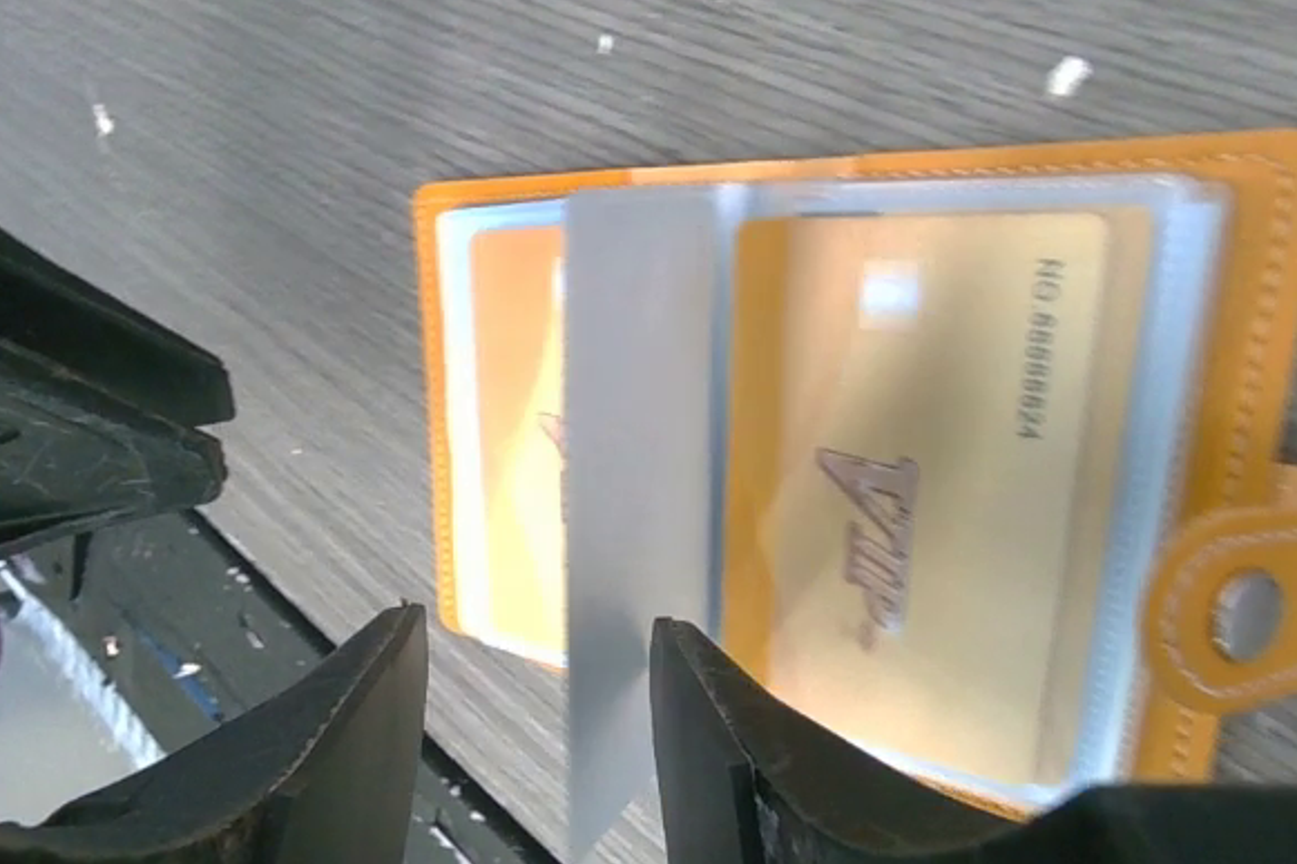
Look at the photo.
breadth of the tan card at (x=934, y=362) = 58 millimeters
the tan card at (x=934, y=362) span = 85 millimeters
